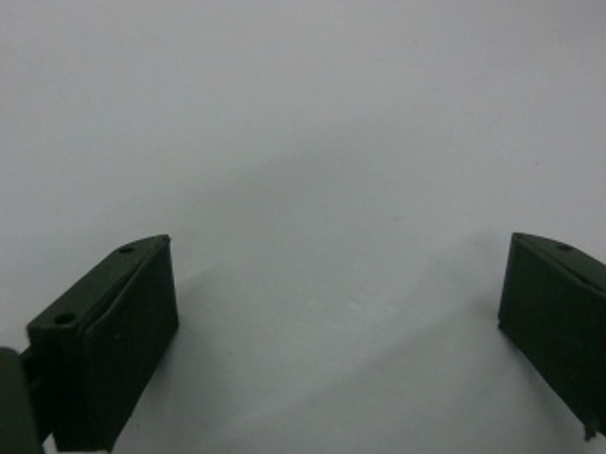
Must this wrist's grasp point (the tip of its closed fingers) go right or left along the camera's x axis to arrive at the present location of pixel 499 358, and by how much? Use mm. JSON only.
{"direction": "right", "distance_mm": 37}

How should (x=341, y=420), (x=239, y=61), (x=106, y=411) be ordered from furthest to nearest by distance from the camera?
1. (x=239, y=61)
2. (x=341, y=420)
3. (x=106, y=411)

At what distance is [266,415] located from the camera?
3.64 inches

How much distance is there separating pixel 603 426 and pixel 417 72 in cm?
11.9

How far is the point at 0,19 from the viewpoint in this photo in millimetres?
158

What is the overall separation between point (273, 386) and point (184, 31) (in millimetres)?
132

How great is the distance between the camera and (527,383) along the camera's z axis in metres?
0.097

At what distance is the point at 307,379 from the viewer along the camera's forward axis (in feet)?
0.317

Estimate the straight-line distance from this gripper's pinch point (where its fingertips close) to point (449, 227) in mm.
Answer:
31

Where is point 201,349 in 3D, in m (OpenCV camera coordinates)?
(-0.025, 0.030, 0.101)

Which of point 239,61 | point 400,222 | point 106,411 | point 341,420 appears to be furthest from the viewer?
point 239,61

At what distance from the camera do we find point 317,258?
110 millimetres

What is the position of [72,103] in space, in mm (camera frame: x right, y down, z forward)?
(-76, -41, 136)

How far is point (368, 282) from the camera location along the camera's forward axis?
4.25 inches

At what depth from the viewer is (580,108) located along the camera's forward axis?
5.41 inches

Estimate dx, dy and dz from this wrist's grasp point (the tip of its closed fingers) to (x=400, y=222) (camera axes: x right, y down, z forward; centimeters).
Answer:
(1.7, -0.9, 0.1)

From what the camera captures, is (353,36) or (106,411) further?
(353,36)

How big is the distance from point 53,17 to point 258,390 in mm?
160

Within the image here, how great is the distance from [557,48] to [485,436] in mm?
142

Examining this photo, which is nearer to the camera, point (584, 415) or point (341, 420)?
point (584, 415)

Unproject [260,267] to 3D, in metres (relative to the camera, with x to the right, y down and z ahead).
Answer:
(-0.011, 0.011, 0.110)

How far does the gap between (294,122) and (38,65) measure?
9.4 cm

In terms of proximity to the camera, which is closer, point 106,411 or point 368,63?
point 106,411

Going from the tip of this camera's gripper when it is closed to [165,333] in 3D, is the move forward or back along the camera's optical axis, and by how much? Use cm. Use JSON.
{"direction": "back", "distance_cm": 1.9}

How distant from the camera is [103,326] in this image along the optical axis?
63 millimetres

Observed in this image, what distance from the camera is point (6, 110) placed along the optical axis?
0.440 ft

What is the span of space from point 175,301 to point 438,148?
3.51 inches
